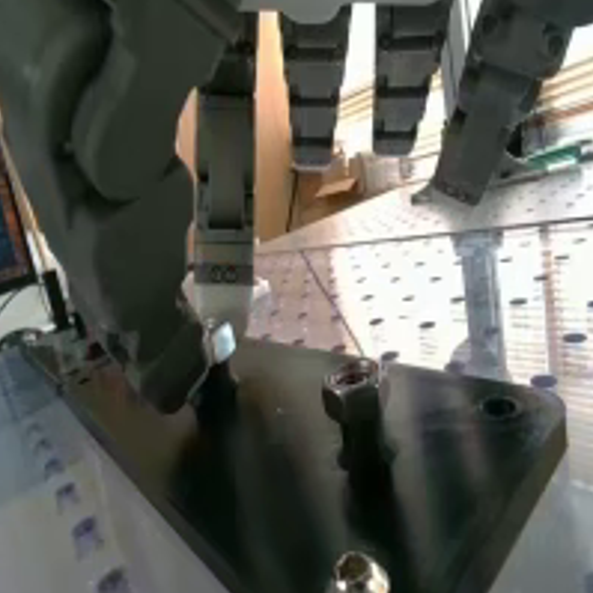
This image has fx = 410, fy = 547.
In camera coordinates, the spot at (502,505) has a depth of 6.9 cm.
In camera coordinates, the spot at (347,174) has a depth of 328.3 cm.
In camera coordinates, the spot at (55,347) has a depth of 28.5 cm.
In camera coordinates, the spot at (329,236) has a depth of 45.3 cm.
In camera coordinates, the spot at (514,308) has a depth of 15.3 cm.
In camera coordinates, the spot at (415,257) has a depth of 26.0 cm.
